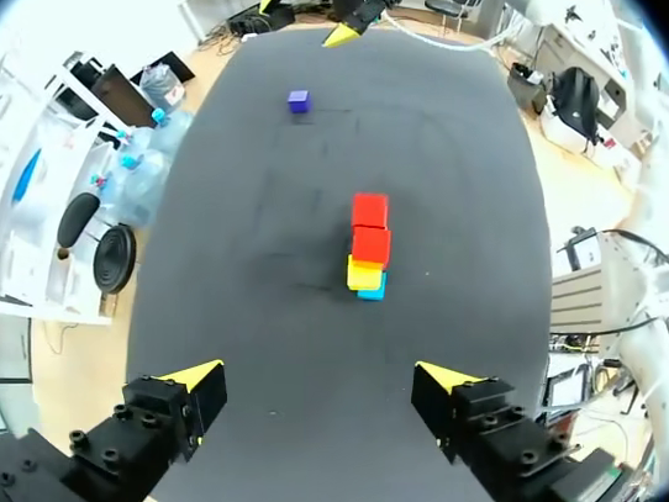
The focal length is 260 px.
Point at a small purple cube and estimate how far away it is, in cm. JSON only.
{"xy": [299, 99], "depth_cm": 36.8}
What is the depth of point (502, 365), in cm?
27.3
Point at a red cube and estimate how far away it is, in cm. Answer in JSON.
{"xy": [370, 206], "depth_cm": 21.9}
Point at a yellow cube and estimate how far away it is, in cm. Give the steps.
Location: (362, 278)
Edge pixels: (347, 273), (382, 273)
Size in the image = 382 − 347 = 35 px
Real size ≈ 3.3 cm
Distance from the camera = focal length × real size / size in the image = 260 × 3.3 / 35 = 24.5 cm
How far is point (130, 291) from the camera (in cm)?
122.8
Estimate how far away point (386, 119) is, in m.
0.372
